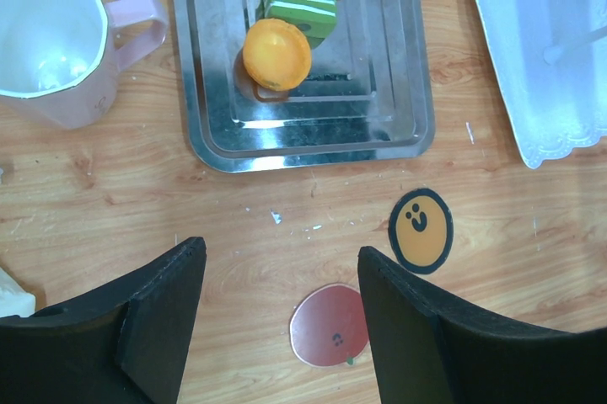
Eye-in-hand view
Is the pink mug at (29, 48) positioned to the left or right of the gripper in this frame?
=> left
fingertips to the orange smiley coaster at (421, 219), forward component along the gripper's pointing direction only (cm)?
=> 16.1 centimetres
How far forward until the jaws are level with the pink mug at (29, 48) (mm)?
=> 172 millimetres
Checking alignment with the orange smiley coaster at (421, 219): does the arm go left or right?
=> right
